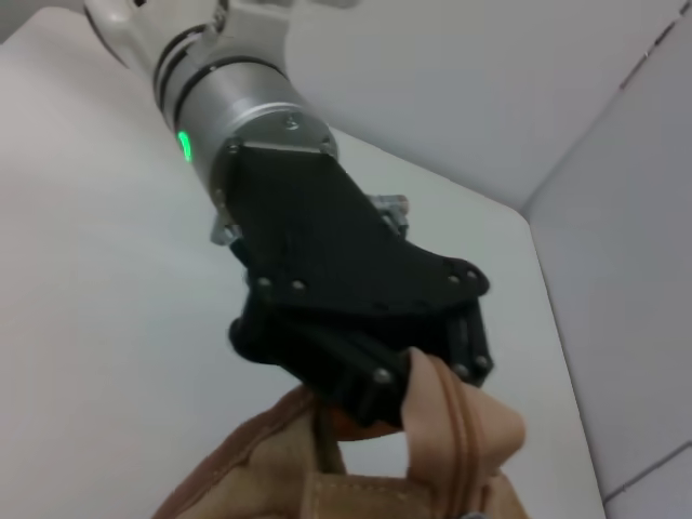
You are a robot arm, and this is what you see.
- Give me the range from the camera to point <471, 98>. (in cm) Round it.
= 75
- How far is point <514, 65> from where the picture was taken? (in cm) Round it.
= 72
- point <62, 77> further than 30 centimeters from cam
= Yes
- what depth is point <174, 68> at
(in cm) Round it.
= 33
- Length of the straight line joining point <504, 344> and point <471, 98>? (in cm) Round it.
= 29
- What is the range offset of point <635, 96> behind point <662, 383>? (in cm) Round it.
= 17
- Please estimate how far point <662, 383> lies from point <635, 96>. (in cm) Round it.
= 32
